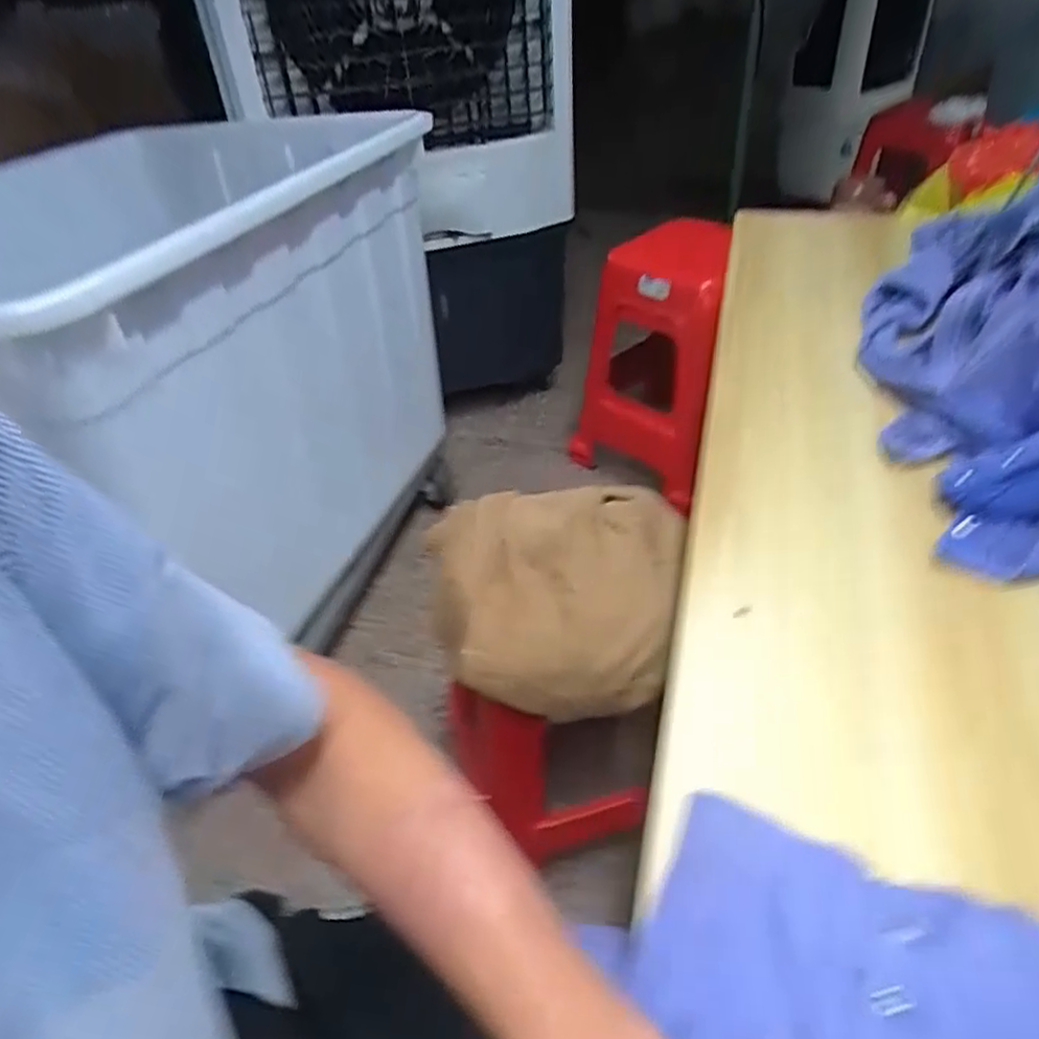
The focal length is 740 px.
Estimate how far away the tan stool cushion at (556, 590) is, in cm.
94.0
